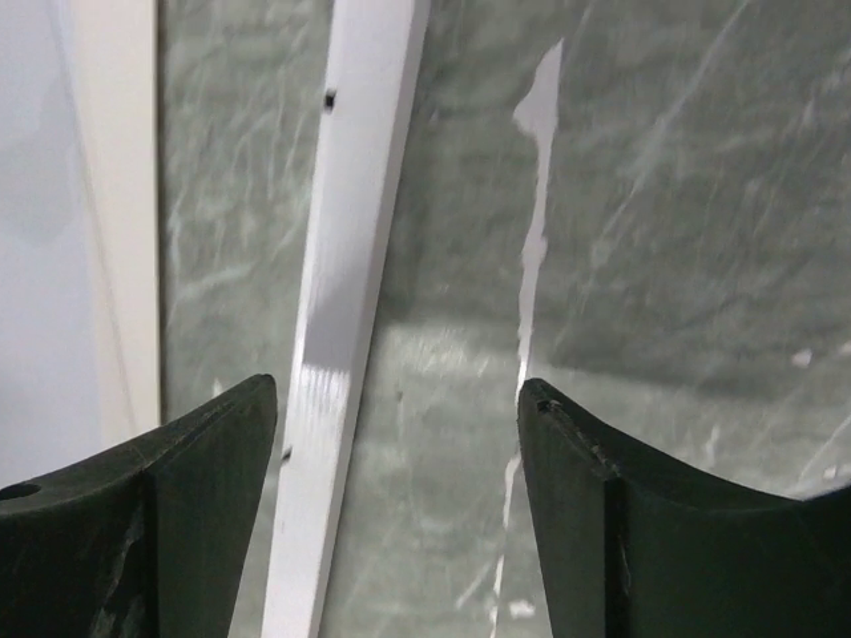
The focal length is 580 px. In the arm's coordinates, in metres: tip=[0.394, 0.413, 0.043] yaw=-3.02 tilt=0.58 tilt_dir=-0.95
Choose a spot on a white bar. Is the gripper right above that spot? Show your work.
White bar: at (319, 419)
Spot straight below the gripper: (424, 351)
Offset right in the image ~ -0.032 m
Offset up in the image ~ -0.025 m
Image right, in the arm's axes = (cos(yaw), sin(yaw)) = (cos(-3.02), sin(-3.02)) = (-0.993, -0.121)
Image up, in the arm's axes = (-sin(yaw), cos(yaw)) = (0.121, -0.993)
Move = offset right * image right + offset up * image up = -0.032 * (-0.993, -0.121) + (-0.025) * (0.121, -0.993) = (0.029, 0.029) m
Target = tip + move = (0.394, 0.413) + (0.029, 0.029) = (0.423, 0.442) m
Distance to move = sqrt(0.029**2 + 0.029**2) = 0.041 m
Lined up (within 0.02 m)? 0.041 >= 0.02, so no
